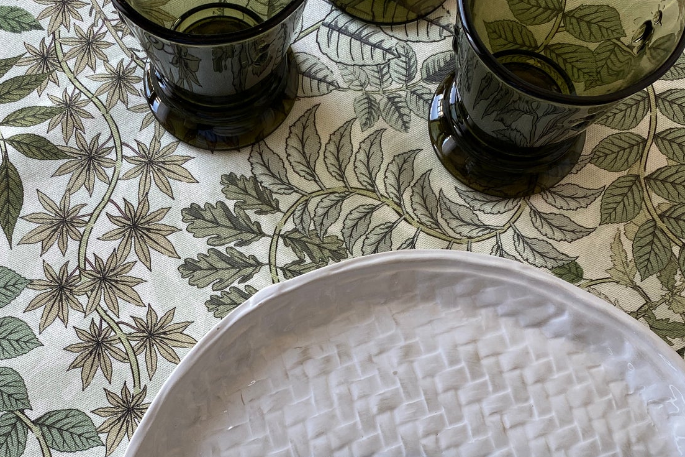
Report the longest visible dimension of the glass base located at (491, 157). I need it in cm.
Answer: 6.0
Camera distance of the glass rim located at (559, 95), in cm?
Answer: 37.9
Please give distance of the glass base located at (491, 157) from the glass rim located at (559, 95). I need it in cm.
Answer: 6.7
